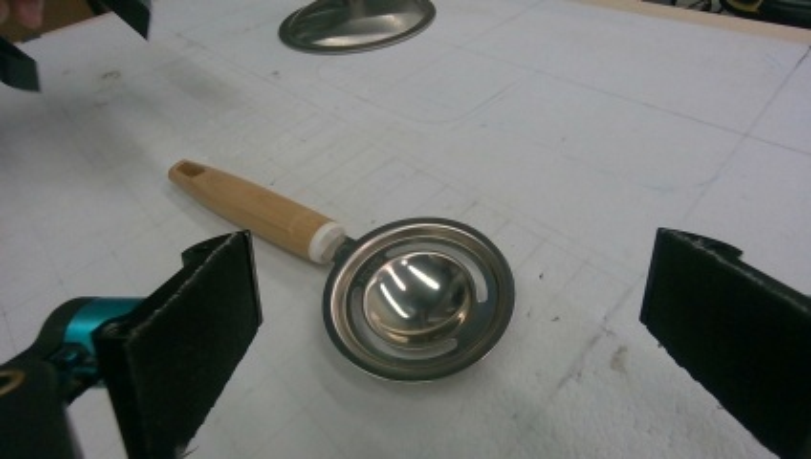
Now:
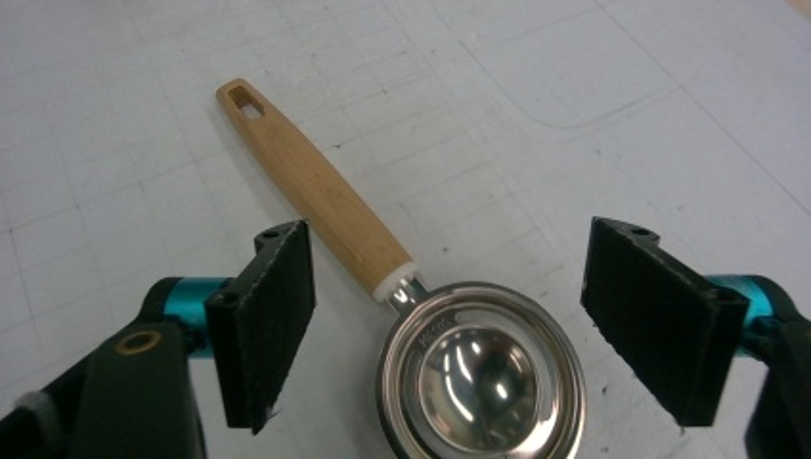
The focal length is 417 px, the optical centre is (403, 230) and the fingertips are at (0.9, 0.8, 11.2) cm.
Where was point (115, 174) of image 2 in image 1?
[92, 252]
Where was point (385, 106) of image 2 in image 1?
[305, 148]
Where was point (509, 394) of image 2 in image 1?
[441, 285]
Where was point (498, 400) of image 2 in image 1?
[432, 293]
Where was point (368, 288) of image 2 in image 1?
[305, 253]
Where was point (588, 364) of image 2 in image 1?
[520, 261]
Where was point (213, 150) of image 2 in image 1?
[171, 214]
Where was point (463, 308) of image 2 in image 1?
[392, 246]
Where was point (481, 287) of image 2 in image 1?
[402, 226]
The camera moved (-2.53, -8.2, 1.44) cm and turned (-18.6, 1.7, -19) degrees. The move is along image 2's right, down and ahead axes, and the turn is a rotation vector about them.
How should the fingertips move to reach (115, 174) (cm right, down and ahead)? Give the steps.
Same point in image 1: (92, 252)
Lens distortion: small
With the camera's turn undone = (92, 252) rotated by (18.6, -1.7, 19) degrees = (81, -3)
Parallax in y = -3 - 174 = -177 px
Pixels from centre = -3 - 230 = -233 px
Depth = (focal length · move down - pixels from centre · move ahead) / parallax = (417 · (-8.2) - (-233) · 1.44) / (-177) = (-3419.4 - (-335.52)) / (-177) = -3083.88 / (-177) = 17.4 cm
Right of the camera ≈ -12.2 cm
Down from the camera ≈ -2.3 cm
From the fingertips = (right, down, depth) - fingertips = (-12.2, -2.3, 17.4) - (0.9, 0.8, 11.2) = (-13.1, -3.1, 6.2) cm
Would closing now pinch that exact spot? no
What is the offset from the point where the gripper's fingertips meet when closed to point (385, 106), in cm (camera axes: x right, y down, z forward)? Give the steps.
Same point in image 1: (305, 148)
Lens distortion: small
With the camera's turn undone = (305, 148) rotated by (18.6, -1.7, 19) degrees = (339, -43)
Parallax in y = -43 - 106 = -149 px
Pixels from centre = -43 - 230 = -273 px
Depth = (focal length · move down - pixels from centre · move ahead) / parallax = (417 · (-8.2) - (-273) · 1.44) / (-149) = (-3419.4 - (-393.12)) / (-149) = -3026.28 / (-149) = 20.3 cm
Right of the camera = (x - centre x) · depth / focal length = (385 - 403) · 20.3 / 417 = -0.9 cm
Down from the camera = (y - centre y) · depth / focal length = (106 - 230) · 20.3 / 417 = -6.0 cm
From the fingertips = (right, down, depth) - fingertips = (-0.9, -6.0, 20.3) - (0.9, 0.8, 11.2) = (-1.8, -6.8, 9.1) cm
Would closing now pinch that exact spot? no
